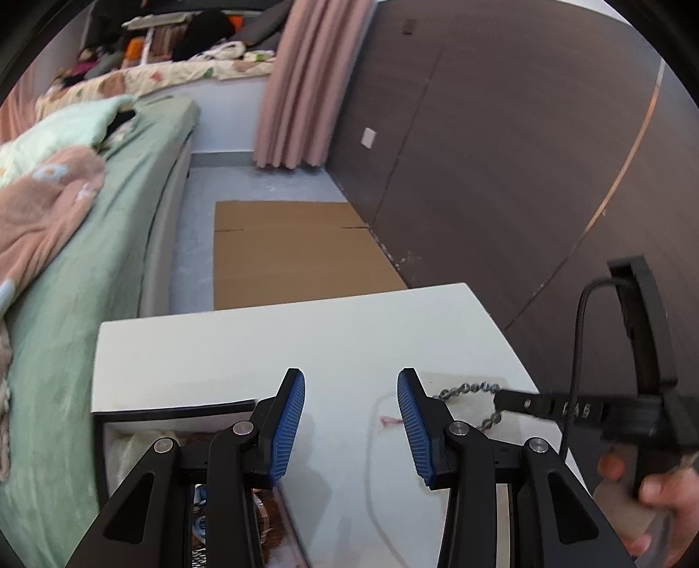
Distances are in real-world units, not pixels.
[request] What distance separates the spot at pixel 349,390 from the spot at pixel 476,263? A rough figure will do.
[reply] about 65 centimetres
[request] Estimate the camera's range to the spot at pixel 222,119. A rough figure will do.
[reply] about 119 centimetres
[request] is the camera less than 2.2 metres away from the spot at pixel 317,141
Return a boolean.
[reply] true
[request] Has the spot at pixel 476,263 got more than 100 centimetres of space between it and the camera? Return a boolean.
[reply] false
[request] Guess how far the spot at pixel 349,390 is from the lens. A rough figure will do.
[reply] about 21 centimetres
